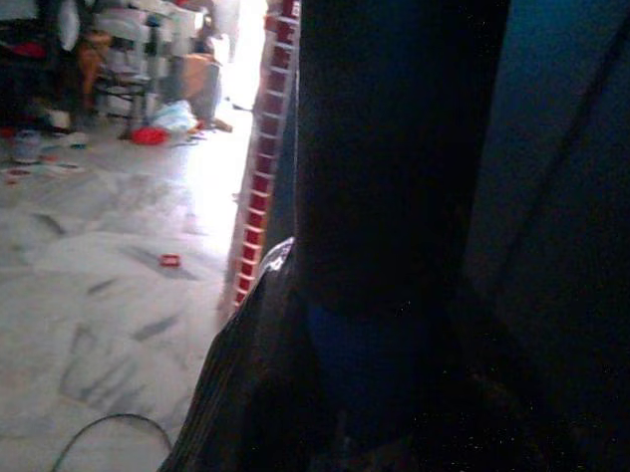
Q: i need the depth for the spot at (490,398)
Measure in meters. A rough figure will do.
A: 0.06m
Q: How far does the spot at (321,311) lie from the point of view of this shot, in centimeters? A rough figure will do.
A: 6cm
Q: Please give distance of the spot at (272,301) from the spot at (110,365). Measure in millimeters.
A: 1170mm
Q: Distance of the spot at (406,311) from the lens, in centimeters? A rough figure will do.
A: 6cm
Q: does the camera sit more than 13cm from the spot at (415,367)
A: No
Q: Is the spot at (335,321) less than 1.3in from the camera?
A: No
